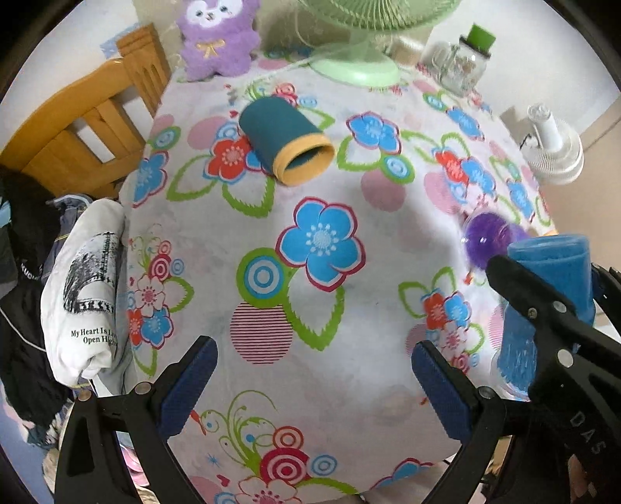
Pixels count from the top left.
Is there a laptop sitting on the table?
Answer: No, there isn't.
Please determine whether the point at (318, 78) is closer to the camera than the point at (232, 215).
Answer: No.
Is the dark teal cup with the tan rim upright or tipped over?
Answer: It is tipped over, lying on its side.
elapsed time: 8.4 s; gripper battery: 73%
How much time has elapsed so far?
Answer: 8.4 s
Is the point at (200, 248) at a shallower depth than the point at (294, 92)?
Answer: Yes.
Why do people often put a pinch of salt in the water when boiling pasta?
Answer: It seasons the pasta as it cooks, so it tastes less bland.
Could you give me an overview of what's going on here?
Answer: A table with a bright floral cover is seen from above, with black gripper arms reaching in from the lower edge and right side. A few colourful objects, a plush toy and a green fan sit on or around it. Clothes are piled to the left, near a wooden piece of furniture.
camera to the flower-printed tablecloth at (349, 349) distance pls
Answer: About 21.1 cm from the camera.
